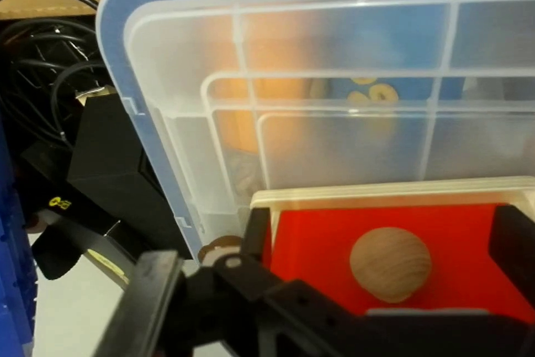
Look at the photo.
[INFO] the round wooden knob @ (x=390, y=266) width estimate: 3.6 centimeters
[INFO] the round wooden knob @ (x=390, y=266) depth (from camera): 18.9 centimeters
